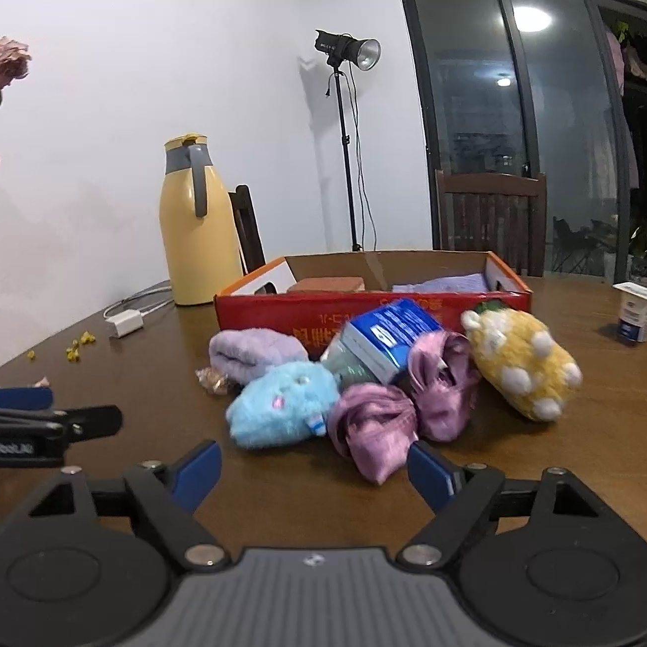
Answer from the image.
- The plush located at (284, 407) stays where it is. Does the red cardboard box located at (257, 302) need to move up or down in the image to get there?
= down
- Is the width of the plush under 48mm? Answer yes or no.
= No
- What 3D move in camera directions (left/right, up/down, forward/back) takes the lilac cloth located at (249, 353) to the position of the plush located at (284, 407)? Answer in mm. Positive means right and down and forward.
= [38, 38, -72]
- Is the red cardboard box located at (257, 302) at a larger or smaller distance from the camera than the plush? Say farther or closer.
= farther
